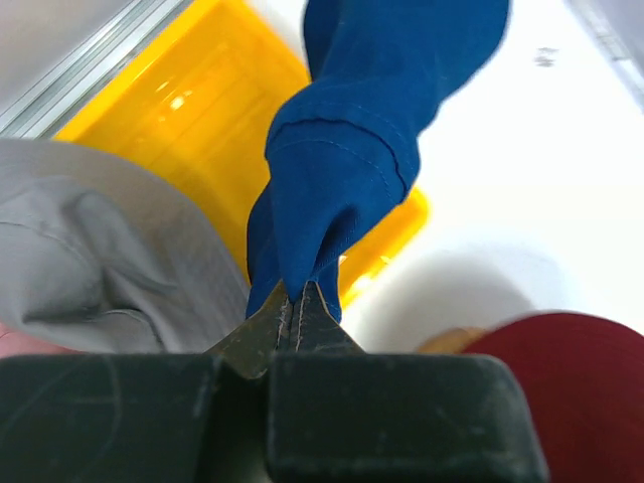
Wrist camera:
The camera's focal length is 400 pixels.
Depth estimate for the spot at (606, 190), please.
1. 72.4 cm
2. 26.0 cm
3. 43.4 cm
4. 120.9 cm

3.

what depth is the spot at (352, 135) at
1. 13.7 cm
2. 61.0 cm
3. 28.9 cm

1.

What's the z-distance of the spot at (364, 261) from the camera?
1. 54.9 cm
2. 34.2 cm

2.

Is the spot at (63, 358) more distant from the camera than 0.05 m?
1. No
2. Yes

1.

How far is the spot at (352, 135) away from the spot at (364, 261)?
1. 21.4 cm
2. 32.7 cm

1.

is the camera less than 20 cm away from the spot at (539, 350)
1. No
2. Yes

1.

